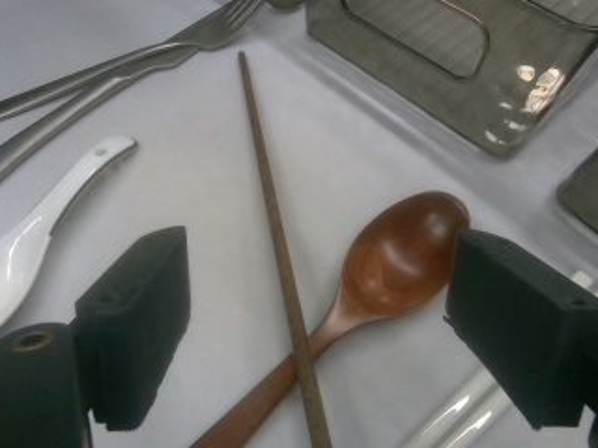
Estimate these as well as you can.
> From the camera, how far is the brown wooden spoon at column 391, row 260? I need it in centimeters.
17.0 centimetres
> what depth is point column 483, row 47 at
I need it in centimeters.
17.6 centimetres
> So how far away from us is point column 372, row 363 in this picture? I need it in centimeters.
16.6 centimetres
